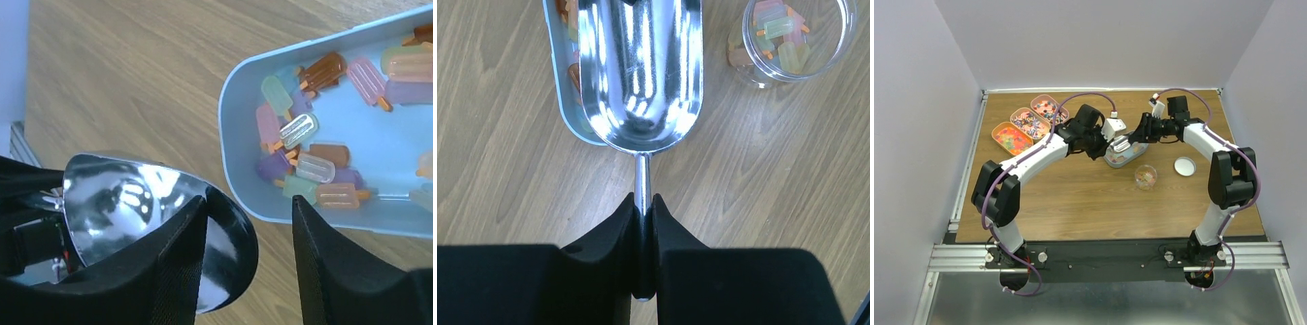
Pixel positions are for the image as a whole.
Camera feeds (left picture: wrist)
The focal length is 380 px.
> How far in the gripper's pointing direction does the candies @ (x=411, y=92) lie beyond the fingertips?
7.2cm.
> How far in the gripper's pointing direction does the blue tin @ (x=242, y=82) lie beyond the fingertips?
11.9cm.
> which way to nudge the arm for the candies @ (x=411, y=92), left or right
Right.
